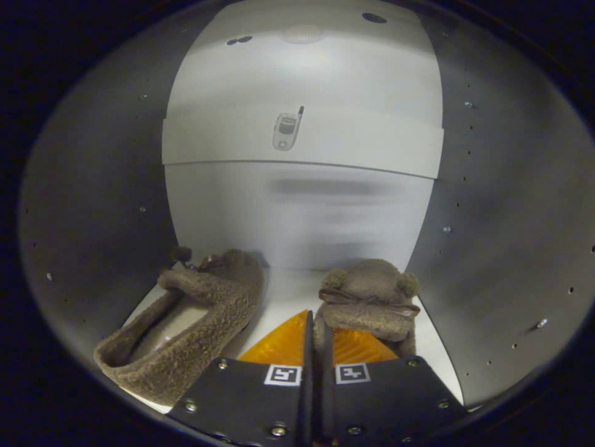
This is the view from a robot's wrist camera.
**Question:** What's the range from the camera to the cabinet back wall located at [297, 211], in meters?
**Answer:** 0.225 m.

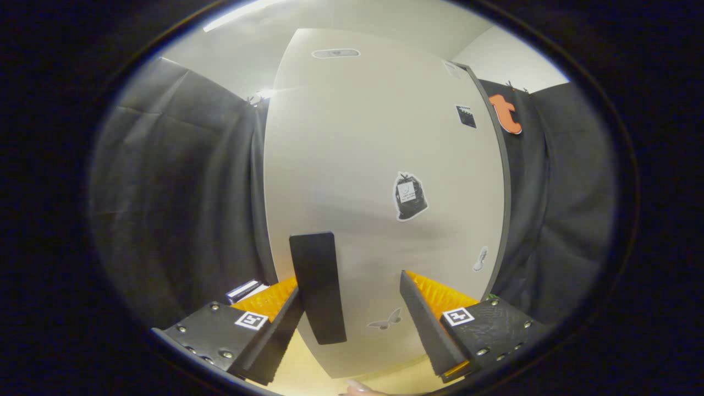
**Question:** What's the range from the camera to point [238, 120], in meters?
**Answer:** 0.685 m.

